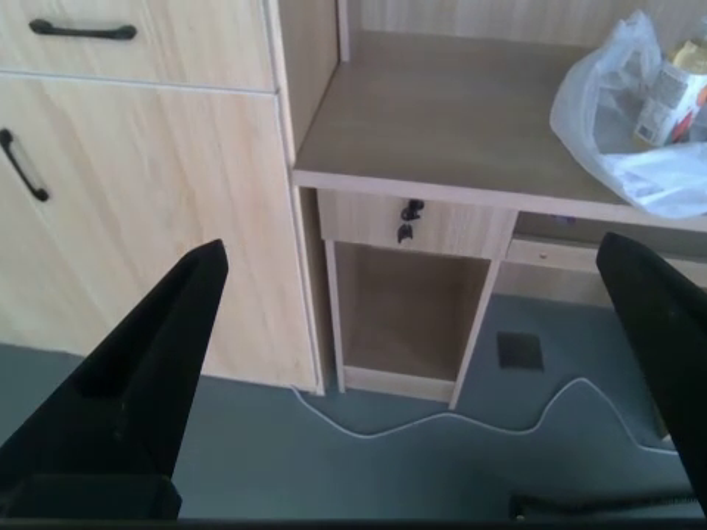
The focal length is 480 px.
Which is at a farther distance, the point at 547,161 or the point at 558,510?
the point at 558,510

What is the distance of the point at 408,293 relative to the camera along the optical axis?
3.944 feet

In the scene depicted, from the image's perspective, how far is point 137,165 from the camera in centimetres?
70.2

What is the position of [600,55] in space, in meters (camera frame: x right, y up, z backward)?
(0.358, 0.305, -0.703)

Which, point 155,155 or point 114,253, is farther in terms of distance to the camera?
point 114,253

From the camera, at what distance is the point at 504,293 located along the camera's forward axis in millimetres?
1329

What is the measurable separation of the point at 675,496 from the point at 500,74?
95.1cm

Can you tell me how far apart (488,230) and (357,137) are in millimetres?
237

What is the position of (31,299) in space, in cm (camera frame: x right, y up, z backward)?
(-65.8, -7.1, -99.9)

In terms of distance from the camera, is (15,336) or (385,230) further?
(15,336)

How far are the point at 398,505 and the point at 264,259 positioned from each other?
59.2 centimetres

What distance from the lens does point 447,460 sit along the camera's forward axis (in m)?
1.058

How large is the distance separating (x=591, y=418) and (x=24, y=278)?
1248mm

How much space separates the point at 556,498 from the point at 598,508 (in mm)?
88

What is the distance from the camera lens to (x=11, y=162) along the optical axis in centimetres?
69.9

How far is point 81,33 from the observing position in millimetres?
560

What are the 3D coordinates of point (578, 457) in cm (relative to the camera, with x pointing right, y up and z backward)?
(49.8, -42.8, -106.4)

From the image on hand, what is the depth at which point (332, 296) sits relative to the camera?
0.897 metres

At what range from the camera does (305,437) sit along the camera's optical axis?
3.561 ft

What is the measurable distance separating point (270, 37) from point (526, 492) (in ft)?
3.238

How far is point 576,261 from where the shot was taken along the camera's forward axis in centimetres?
72.7

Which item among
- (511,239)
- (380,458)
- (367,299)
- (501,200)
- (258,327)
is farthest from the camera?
(367,299)

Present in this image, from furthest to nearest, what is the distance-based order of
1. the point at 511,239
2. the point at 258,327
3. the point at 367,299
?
the point at 367,299
the point at 258,327
the point at 511,239
